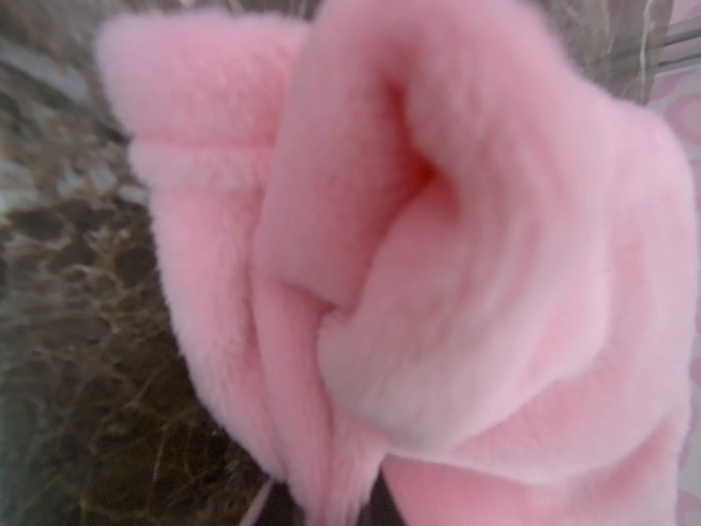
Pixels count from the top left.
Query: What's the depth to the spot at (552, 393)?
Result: 6.8 cm
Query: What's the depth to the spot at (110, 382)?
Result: 5.8 cm
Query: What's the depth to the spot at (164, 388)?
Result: 6.5 cm
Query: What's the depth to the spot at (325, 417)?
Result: 6.5 cm
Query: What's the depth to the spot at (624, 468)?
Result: 8.2 cm
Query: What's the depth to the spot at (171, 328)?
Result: 6.4 cm
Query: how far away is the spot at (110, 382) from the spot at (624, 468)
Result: 12.6 cm
